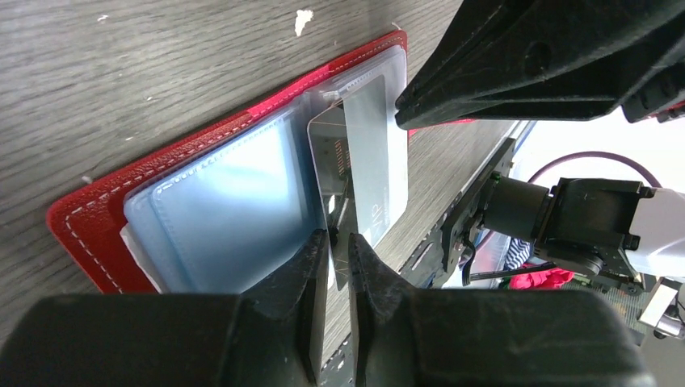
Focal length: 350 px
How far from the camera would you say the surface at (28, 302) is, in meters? about 0.08 m
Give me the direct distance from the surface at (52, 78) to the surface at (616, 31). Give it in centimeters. about 11 cm
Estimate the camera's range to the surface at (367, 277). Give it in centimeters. about 9 cm
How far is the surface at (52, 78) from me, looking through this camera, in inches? about 3 in
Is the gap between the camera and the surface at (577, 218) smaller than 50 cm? yes
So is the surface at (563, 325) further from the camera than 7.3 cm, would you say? no
